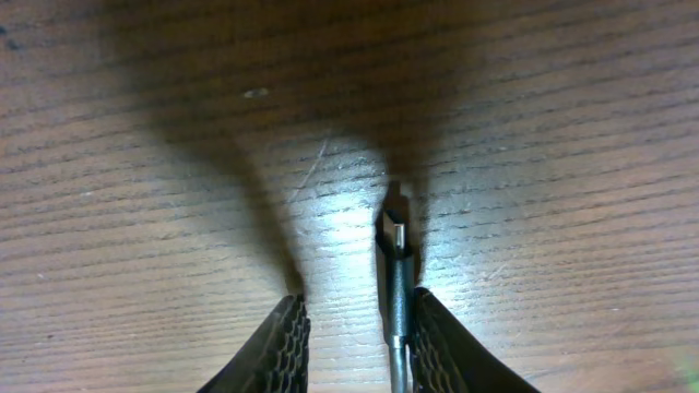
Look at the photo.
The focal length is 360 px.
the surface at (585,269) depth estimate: 9.4 cm
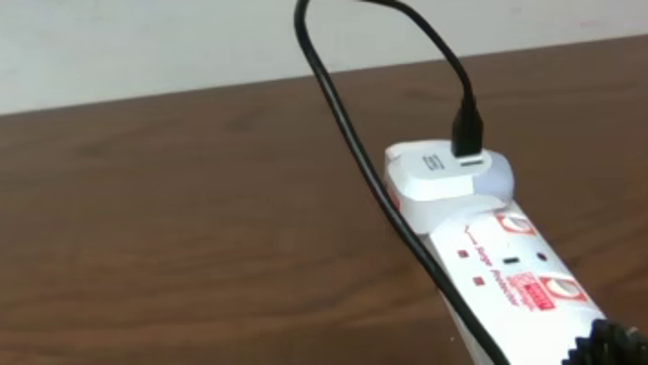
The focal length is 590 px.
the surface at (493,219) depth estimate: 35.2 cm
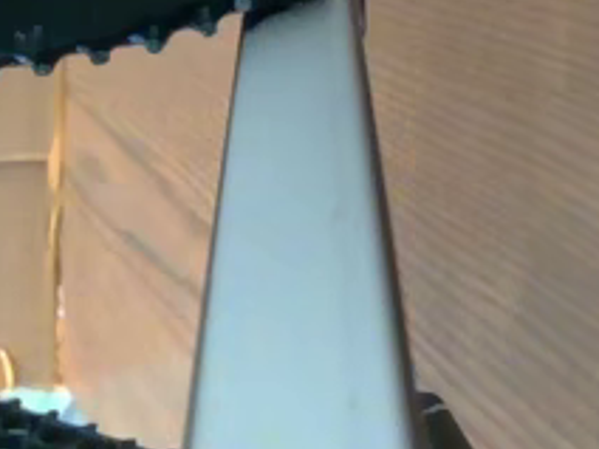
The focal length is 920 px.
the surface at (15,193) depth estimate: 76.1 cm
